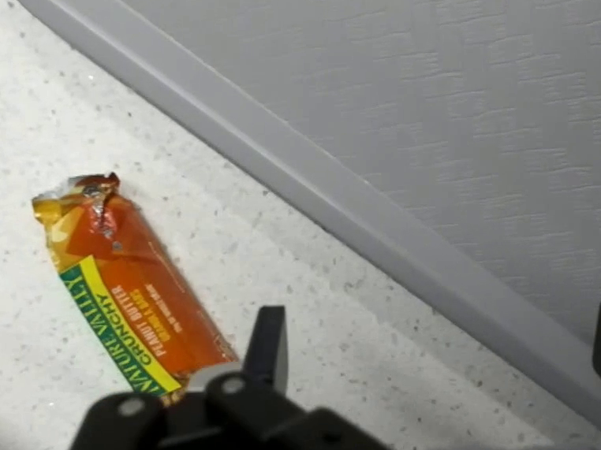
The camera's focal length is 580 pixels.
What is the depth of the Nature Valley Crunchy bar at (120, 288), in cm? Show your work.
Actual size ≈ 4.3 cm
Opposite edges: (83, 314), (168, 257)
Apparent size = √((168 − 83)² + (314 − 257)²) = 102 px
Distance from the camera = focal length × actual size / apparent size = 580 × 4.3 / 102 = 24.5 cm
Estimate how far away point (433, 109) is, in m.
0.21
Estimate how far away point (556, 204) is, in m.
0.22
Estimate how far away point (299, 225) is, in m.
0.24
